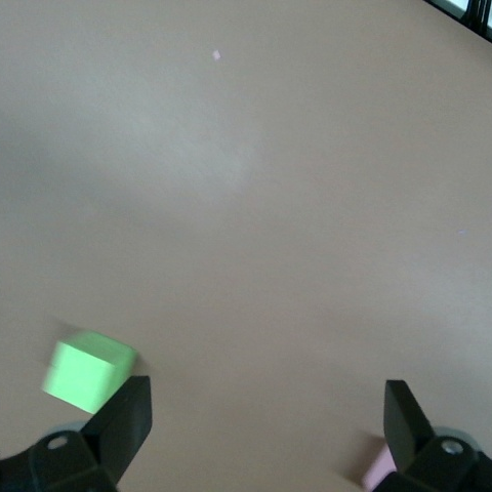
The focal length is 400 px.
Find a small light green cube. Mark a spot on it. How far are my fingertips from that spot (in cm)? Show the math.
Where the fingertips would meet: at (268, 400), depth: about 16.4 cm
Small light green cube: at (85, 369), depth: about 42.5 cm
Ahead = object depth - fingertip depth = 42.5 - 16.4 = 26.1 cm
Right of the fingertips: about -21.4 cm
Down from the fingertips: about 6.6 cm
Straight-line distance = sqrt(ahead^2 + right^2 + down^2) = sqrt(26.1^2 + (-21.4)^2 + 6.6^2) = 34.4 cm
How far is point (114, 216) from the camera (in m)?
0.480
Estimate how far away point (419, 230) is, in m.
0.479
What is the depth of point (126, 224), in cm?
48.1
